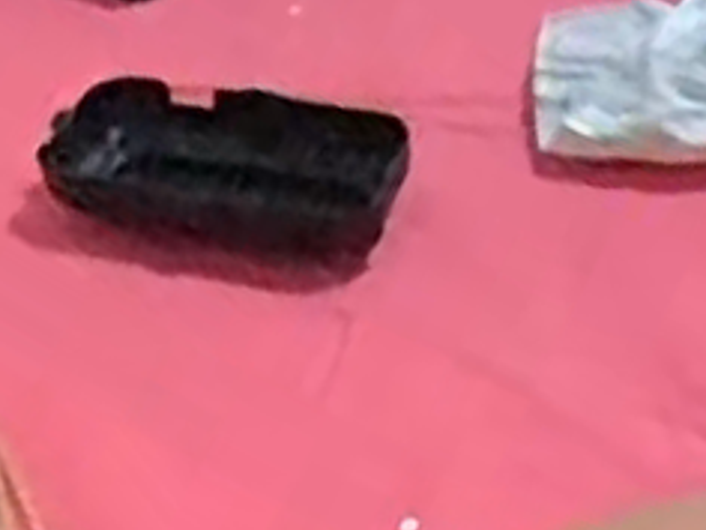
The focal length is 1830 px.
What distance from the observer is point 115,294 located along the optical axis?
56.7 centimetres

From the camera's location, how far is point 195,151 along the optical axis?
1.917 feet

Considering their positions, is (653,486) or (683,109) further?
(683,109)

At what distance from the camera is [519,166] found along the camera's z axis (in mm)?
588

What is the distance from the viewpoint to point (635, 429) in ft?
1.652

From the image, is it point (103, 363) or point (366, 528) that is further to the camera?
point (103, 363)

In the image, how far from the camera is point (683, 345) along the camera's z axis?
540 mm

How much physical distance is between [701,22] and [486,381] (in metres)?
0.153

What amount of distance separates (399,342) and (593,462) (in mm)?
70

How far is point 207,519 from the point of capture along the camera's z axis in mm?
499

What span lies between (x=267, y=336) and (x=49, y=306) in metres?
0.073

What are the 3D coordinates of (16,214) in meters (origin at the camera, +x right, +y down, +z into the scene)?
(-0.104, -0.016, 0.591)

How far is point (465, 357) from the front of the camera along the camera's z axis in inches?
20.70

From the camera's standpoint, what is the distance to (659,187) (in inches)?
22.76

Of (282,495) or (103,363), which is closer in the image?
(282,495)

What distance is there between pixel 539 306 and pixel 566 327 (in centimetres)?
1.2

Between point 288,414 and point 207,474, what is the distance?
0.090 feet

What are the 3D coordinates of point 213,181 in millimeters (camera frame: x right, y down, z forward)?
(-43, -26, 578)

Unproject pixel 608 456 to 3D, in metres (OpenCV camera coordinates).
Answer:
(0.070, 0.052, 0.495)

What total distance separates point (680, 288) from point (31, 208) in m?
0.204

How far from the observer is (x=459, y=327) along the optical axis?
53.4 cm
